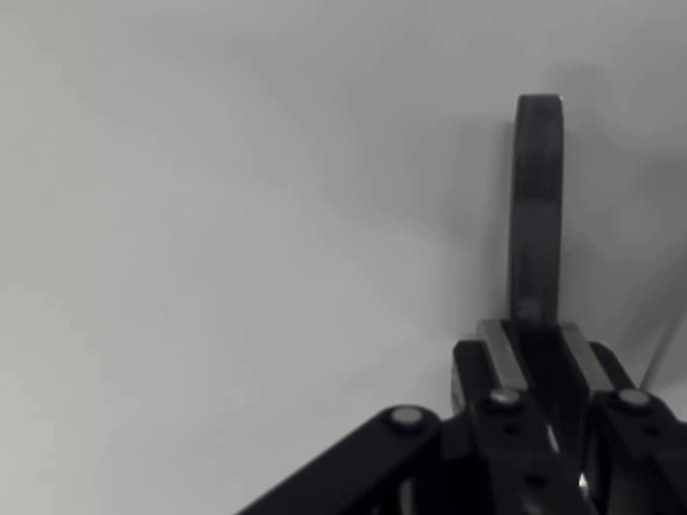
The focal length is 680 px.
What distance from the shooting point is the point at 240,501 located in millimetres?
186

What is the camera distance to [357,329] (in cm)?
17.3

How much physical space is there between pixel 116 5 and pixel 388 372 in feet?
0.356

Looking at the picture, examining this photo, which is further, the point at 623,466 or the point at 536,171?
the point at 536,171

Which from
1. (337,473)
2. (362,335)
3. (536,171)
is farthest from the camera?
(362,335)

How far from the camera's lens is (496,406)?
118 mm

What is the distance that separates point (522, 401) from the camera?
0.121 metres

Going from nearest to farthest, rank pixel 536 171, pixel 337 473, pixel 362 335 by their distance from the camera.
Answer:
pixel 337 473, pixel 536 171, pixel 362 335

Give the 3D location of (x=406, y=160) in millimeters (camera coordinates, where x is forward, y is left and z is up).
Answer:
(164, -15, 23)

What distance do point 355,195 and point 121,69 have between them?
62 millimetres

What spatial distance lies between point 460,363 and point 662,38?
87mm

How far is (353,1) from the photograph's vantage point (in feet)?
0.518

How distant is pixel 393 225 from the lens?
0.548 feet

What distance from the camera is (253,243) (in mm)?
171

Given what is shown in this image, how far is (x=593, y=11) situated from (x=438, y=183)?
0.170 feet

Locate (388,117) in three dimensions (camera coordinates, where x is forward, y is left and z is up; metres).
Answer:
(0.162, -0.011, 0.033)

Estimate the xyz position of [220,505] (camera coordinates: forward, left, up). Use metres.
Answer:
(0.187, 0.033, -0.068)

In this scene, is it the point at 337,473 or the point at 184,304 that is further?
the point at 184,304

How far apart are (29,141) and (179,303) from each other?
5.2 centimetres

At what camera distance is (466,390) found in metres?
0.133

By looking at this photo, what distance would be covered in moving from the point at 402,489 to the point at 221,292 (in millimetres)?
84

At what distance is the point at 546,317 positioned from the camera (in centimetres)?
15.7
